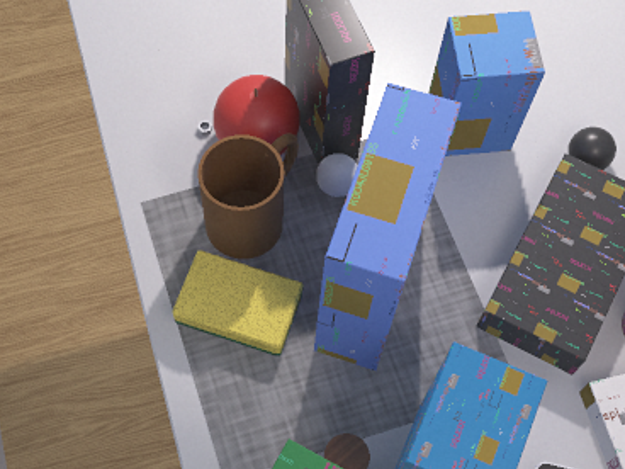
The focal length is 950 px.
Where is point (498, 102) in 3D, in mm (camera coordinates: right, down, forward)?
(161, -114, 845)

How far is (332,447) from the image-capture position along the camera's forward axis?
76.9 centimetres

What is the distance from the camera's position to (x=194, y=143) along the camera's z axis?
0.92 meters

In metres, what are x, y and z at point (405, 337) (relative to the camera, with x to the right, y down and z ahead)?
(0.081, 0.090, 0.838)

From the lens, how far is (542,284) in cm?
82.2

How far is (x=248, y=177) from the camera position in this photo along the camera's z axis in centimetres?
86.9

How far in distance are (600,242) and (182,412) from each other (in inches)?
15.35

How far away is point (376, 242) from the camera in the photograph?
65.8 cm

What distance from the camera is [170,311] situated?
84.1cm

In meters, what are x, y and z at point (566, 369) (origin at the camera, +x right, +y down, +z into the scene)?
(0.217, 0.116, 0.825)

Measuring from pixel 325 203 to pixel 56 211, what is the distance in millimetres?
1068

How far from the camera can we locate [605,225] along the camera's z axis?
0.85 meters

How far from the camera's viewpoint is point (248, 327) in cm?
81.1

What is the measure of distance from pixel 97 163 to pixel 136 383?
463mm

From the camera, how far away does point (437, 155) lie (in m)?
0.69
